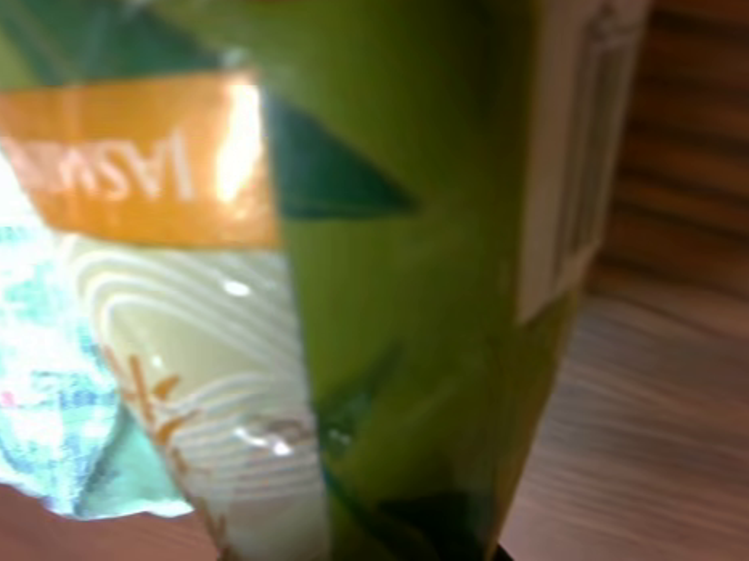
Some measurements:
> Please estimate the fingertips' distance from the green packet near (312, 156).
6.5 centimeters
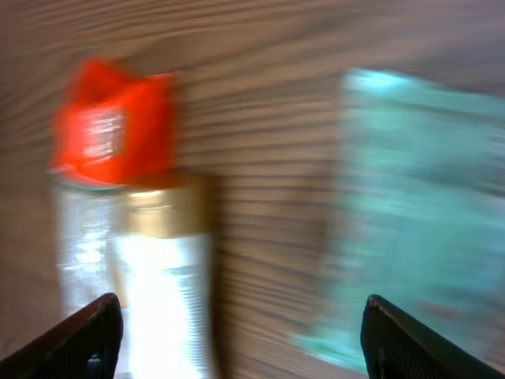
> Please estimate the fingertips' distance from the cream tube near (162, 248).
8.4 centimeters
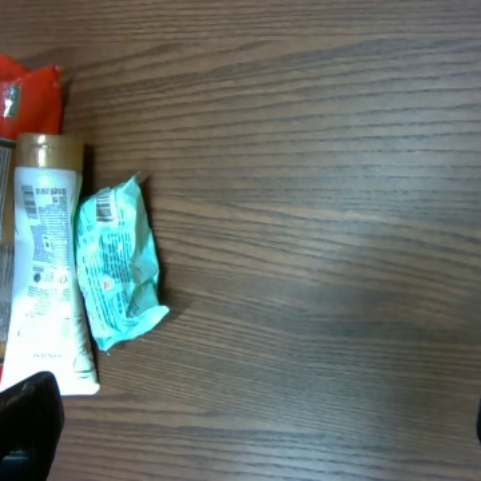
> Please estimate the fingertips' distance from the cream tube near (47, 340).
30.3 centimeters
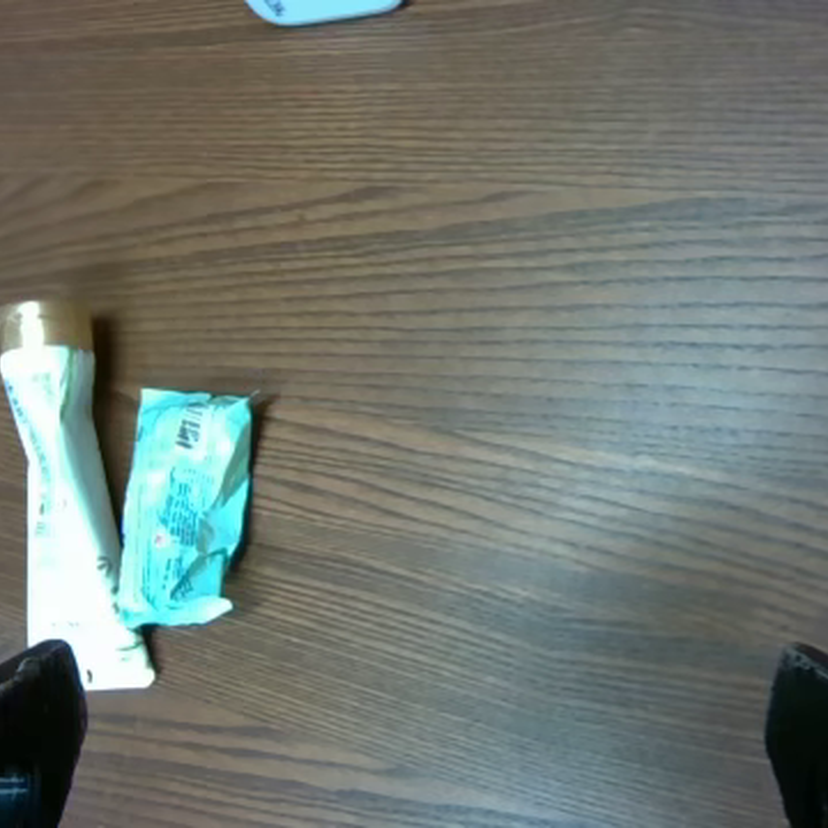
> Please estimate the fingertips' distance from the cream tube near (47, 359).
35.9 centimeters
